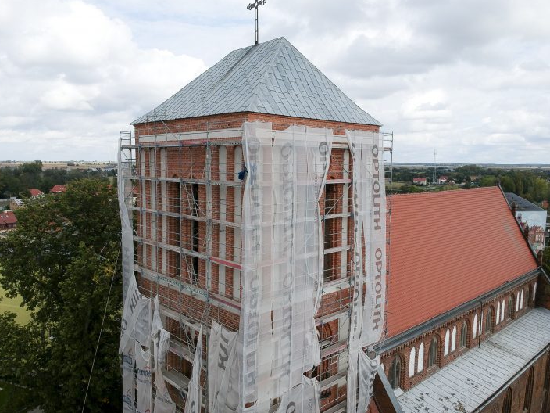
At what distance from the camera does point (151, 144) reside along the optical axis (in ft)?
45.7

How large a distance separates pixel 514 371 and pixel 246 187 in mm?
17573

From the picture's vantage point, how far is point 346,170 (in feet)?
41.7

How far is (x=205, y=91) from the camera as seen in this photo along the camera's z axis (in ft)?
44.1

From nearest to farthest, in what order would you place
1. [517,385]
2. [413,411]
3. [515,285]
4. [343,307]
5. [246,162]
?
[246,162] → [343,307] → [413,411] → [517,385] → [515,285]

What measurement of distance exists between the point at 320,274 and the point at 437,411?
921 cm

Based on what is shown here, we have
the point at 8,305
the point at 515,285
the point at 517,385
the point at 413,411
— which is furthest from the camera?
the point at 8,305

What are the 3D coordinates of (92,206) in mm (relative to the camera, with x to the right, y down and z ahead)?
(-8938, 18, 22063)

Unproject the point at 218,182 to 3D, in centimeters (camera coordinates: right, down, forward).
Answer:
(-142, -60, 1128)

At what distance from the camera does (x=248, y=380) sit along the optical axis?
34.6 feet

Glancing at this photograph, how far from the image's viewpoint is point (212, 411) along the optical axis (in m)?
11.6

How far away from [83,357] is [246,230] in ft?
39.6

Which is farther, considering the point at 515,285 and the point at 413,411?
the point at 515,285

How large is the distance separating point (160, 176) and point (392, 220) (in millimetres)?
9688

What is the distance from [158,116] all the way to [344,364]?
9.37 m

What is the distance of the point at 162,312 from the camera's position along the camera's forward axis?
1405 cm

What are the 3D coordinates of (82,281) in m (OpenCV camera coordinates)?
(-8.07, 3.16, 18.85)

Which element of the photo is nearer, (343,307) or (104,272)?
(343,307)

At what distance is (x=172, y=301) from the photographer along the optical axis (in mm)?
13713

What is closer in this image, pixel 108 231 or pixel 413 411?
pixel 413 411

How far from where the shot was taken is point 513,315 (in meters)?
26.0

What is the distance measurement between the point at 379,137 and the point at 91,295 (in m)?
13.1

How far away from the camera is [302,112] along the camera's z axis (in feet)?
38.4
